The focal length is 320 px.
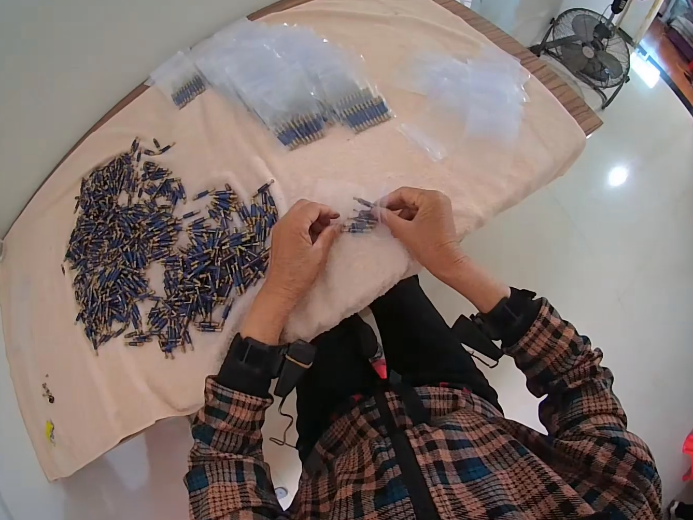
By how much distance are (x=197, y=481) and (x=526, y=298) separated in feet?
1.361

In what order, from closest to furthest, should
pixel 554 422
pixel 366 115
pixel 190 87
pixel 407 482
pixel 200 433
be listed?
pixel 407 482 → pixel 554 422 → pixel 200 433 → pixel 366 115 → pixel 190 87

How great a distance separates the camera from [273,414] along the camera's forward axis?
1.370 m

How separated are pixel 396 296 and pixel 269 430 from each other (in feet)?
3.419

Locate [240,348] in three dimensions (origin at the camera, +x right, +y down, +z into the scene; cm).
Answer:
(-11.6, 9.7, 32.5)

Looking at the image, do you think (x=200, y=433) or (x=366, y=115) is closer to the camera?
(x=200, y=433)

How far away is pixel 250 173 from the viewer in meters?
0.442

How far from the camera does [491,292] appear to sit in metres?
0.321

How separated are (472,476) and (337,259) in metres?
0.287

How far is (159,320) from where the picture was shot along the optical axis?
0.397 m

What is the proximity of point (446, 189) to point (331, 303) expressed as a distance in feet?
0.703

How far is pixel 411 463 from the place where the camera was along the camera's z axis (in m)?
0.229

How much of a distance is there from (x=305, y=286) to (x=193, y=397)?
22.8 centimetres

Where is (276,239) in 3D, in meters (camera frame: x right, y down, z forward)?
(-0.079, -0.023, 0.354)

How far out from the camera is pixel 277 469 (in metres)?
1.075

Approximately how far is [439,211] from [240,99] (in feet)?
1.208

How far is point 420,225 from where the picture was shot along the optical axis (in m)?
0.348

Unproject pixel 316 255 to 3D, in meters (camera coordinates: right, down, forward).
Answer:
(-0.034, -0.005, 0.358)

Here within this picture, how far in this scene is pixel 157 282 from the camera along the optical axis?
41.5cm

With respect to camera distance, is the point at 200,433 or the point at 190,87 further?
the point at 190,87

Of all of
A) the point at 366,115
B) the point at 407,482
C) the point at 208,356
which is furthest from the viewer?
the point at 366,115

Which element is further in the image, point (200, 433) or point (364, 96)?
point (364, 96)

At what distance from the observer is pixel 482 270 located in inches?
44.89
